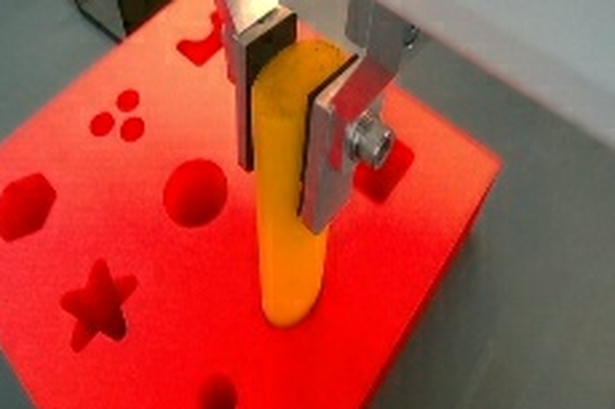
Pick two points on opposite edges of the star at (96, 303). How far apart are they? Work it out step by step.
Real span ≈ 2.9 cm
Endpoints: (66, 311), (126, 297)
Span in the image = √((126 - 66)² + (311 - 297)²) = 62 px
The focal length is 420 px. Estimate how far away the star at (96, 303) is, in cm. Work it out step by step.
Distance = focal length × real span / span in the image = 420 × 2.9 / 62 = 19.6 cm
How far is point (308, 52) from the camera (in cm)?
12.8
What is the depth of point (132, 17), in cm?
33.3
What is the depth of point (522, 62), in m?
0.060
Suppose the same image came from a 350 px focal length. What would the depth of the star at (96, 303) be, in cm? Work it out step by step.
Distance = focal length × real span / span in the image = 350 × 2.9 / 62 = 16.4 cm
